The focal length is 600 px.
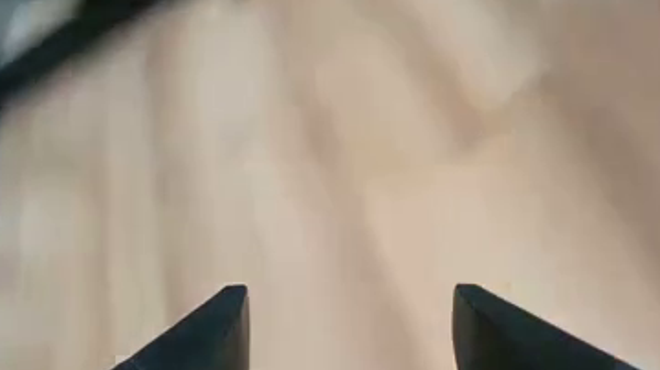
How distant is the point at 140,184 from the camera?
1.473 feet

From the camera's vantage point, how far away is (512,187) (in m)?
0.310

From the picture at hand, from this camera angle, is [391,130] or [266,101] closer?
[391,130]

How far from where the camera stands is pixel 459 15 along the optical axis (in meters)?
0.394

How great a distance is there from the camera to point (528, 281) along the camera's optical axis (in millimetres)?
279

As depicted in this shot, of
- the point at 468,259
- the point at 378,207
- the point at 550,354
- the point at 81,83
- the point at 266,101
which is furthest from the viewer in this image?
the point at 81,83

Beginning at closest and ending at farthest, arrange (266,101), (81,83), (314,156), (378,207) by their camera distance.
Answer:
(378,207), (314,156), (266,101), (81,83)

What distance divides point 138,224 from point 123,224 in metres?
0.015

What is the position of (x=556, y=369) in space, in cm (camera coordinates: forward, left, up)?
(7.2, -2.7, -2.2)

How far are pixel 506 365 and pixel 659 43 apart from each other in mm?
294

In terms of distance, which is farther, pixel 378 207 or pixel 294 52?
pixel 294 52

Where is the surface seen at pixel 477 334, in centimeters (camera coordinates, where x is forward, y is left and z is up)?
(9.3, -2.3, -2.3)

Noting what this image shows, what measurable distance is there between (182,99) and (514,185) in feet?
0.934

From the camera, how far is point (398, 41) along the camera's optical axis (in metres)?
0.406

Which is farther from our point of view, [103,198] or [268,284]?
[103,198]

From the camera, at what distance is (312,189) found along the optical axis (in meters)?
0.370

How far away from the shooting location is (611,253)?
10.65 inches

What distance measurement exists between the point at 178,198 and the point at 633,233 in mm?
286

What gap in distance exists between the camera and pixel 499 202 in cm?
30.9

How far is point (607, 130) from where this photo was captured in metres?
0.304

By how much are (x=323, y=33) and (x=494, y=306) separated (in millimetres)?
377

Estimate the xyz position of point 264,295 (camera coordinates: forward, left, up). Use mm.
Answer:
(341, 38, -65)

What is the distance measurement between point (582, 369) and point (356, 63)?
1.174 ft
